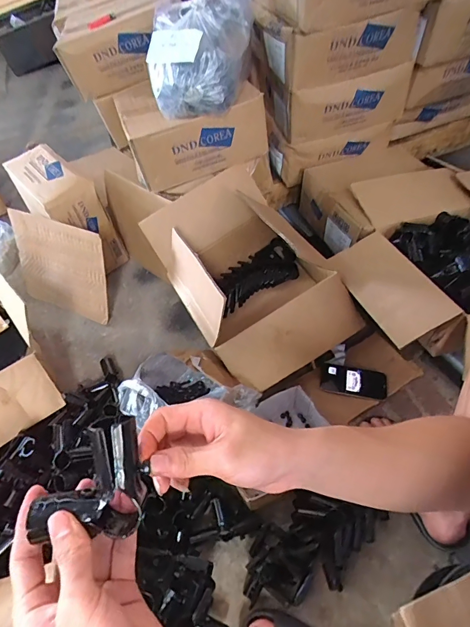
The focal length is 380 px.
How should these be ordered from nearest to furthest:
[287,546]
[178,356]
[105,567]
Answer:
[105,567] → [287,546] → [178,356]

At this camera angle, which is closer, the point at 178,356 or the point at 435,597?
the point at 435,597

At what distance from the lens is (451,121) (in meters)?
1.07

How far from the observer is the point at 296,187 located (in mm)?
1098

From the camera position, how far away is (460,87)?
955 mm

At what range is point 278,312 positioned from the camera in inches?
29.62

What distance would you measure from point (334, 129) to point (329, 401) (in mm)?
672

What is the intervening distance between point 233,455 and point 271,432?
0.139ft

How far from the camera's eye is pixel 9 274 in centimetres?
118.4

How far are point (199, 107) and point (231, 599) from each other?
95.6 centimetres

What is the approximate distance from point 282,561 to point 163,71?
0.99 meters

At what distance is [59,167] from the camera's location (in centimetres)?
102.4

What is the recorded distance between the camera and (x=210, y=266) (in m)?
1.05

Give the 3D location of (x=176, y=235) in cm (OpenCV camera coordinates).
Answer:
(-13.4, -18.0, 86.2)

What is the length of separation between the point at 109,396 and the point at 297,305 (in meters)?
0.48

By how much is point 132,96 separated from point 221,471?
103.8 centimetres

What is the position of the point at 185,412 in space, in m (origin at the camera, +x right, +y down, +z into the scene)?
(-0.042, 0.084, 0.320)

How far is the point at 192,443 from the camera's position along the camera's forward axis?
34.3 cm

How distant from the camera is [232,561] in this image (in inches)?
26.58

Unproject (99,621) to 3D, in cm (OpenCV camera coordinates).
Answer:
(-7.9, 18.1, 22.1)

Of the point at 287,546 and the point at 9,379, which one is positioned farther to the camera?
the point at 9,379

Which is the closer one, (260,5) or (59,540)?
(59,540)

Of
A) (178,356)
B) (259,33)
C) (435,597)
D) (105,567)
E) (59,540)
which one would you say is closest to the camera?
(59,540)
